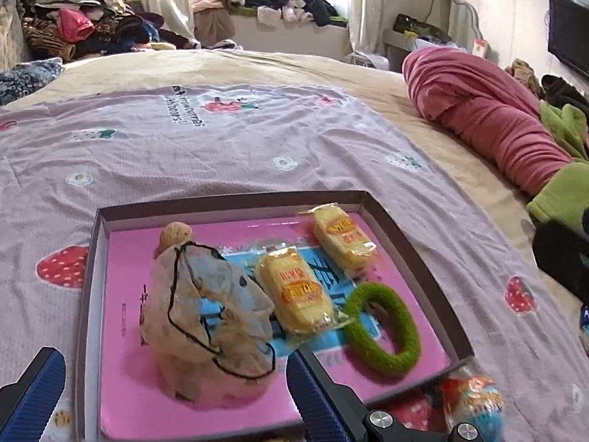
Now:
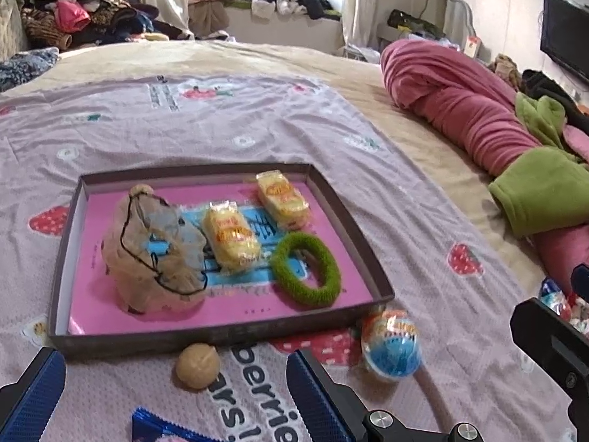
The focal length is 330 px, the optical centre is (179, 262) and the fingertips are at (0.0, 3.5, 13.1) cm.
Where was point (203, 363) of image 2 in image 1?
out of view
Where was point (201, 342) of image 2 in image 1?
[274, 438]
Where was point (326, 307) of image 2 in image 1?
[408, 376]
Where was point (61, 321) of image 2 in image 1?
[90, 413]
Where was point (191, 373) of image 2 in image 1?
out of view
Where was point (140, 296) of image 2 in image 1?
[193, 380]
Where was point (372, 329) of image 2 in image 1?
[457, 400]
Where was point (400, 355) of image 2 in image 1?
[490, 432]
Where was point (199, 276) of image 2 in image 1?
[263, 348]
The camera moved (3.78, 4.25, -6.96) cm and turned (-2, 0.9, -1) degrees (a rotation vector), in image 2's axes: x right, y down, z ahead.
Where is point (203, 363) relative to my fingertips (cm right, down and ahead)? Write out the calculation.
Same point in image 1: out of view, so can't triangulate
Estimated depth ≈ 23.7 cm
Right of the camera ≈ 1.8 cm
Down from the camera ≈ 7.4 cm
Offset = (right, down, depth) − fingertips = (1.8, 7.4, 23.7) − (0.0, 3.5, 13.1) = (1.8, 3.9, 10.6) cm
Would closing now pinch that exact spot? no
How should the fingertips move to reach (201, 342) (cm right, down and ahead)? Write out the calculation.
Same point in image 1: (274, 438)
Lens distortion: too large to triangulate
Estimated depth ≈ 26.0 cm
Right of the camera = (x − centre x) × depth / focal length = (201 − 179) × 26.0 / 330 = 1.7 cm
Down from the camera = (y − centre y) × depth / focal length = (342 − 262) × 26.0 / 330 = 6.3 cm
Offset = (right, down, depth) − fingertips = (1.7, 6.3, 26.0) − (0.0, 3.5, 13.1) = (1.7, 2.8, 12.9) cm
Would closing now pinch that exact spot? no
